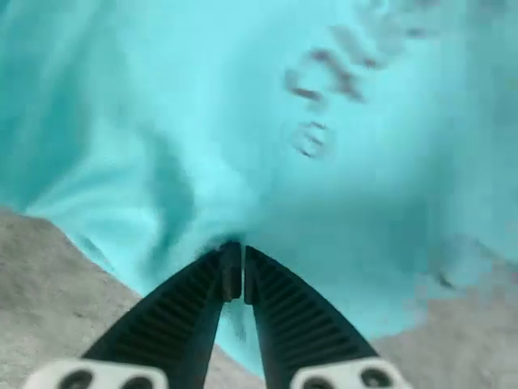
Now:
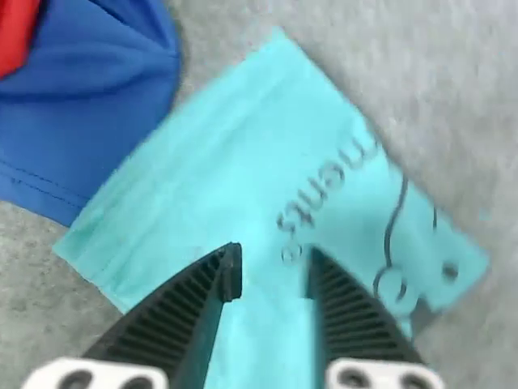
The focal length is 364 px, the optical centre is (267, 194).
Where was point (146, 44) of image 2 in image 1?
out of view
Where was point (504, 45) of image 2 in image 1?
out of view
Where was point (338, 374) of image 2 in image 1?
on the gripper
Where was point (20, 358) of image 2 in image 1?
out of view
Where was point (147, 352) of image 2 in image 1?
on the gripper
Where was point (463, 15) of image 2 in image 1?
out of view
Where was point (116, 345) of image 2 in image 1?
on the gripper
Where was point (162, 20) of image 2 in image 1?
out of view
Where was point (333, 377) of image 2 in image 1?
on the gripper
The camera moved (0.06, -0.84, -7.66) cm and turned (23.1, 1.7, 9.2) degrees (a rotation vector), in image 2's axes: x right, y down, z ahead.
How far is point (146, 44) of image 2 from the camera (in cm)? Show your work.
Match in image 1: out of view, so can't triangulate
Estimated depth ~ 17.5 cm
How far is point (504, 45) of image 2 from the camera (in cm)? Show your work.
Match in image 1: out of view, so can't triangulate
Estimated depth ~ 19.5 cm
